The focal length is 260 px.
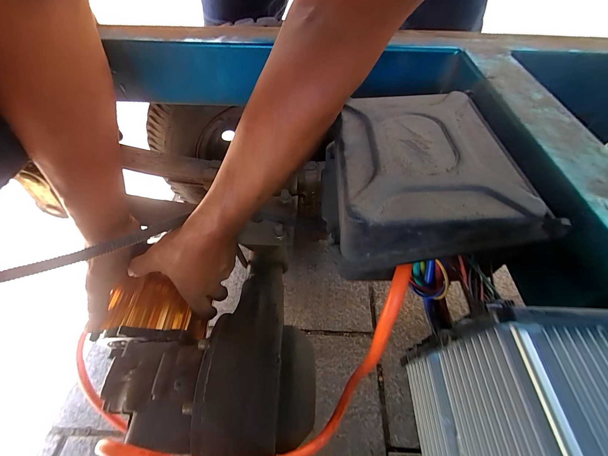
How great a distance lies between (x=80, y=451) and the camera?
19.45 inches

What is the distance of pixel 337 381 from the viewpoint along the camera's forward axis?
561mm

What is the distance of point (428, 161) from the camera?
0.181 m

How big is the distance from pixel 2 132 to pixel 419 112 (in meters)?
0.366

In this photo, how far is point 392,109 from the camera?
0.225 m

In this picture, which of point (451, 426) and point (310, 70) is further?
point (310, 70)

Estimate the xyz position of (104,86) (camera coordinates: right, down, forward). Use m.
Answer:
(-0.195, -0.138, 0.255)

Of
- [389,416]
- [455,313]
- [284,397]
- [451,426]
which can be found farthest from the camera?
[455,313]

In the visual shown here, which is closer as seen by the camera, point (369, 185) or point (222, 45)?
point (369, 185)

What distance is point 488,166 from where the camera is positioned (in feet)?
0.580

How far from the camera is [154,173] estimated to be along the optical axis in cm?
42.8

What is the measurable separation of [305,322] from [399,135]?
53.1 centimetres

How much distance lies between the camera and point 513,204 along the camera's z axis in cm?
15.4

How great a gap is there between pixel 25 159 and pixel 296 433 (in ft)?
1.277

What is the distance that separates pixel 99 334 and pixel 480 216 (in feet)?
1.412

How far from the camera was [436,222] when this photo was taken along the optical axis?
155 mm

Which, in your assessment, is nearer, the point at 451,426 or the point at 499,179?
the point at 451,426

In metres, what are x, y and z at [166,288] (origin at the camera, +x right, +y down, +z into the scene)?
(-0.186, 0.081, 0.354)

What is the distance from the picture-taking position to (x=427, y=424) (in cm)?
16.2

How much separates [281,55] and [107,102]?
0.641ft

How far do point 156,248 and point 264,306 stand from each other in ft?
0.513

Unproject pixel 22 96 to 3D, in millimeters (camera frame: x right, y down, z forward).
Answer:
(-224, -105, 208)

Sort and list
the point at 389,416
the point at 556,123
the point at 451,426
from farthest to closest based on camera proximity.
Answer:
the point at 389,416 > the point at 556,123 > the point at 451,426
